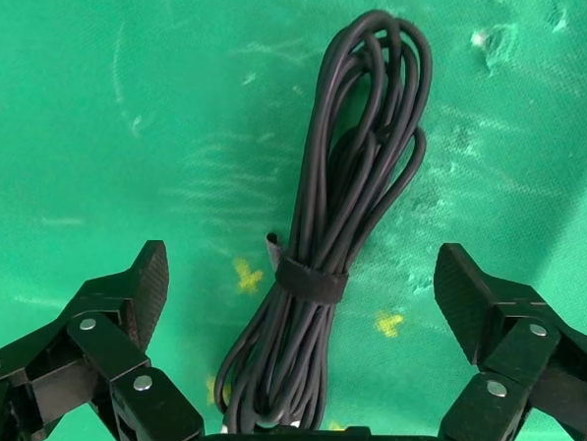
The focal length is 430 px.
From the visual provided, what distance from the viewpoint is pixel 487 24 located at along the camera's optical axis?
154mm

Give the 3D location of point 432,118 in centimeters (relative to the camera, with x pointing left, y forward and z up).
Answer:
(-5.2, 16.3, 3.8)

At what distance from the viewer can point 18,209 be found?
0.182 metres

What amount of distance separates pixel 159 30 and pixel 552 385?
16.9 cm

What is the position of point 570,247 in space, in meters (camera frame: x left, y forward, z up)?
(-0.110, 0.172, -0.011)

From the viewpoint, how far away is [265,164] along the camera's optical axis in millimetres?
171

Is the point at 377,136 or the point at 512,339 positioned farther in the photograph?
the point at 377,136

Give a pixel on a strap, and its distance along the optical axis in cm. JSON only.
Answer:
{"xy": [311, 281], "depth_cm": 16.0}

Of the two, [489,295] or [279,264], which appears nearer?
[489,295]

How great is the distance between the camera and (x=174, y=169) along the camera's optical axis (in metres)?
0.174

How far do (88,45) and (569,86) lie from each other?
0.180 metres

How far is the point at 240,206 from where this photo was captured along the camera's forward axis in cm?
17.6

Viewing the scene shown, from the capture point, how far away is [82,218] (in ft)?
0.595

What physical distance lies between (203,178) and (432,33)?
10.2 cm

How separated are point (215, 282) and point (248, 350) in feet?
0.110

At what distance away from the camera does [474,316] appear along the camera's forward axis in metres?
0.128

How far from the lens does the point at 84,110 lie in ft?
0.556

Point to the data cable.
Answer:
(332, 235)

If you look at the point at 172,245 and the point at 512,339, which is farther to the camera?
the point at 172,245
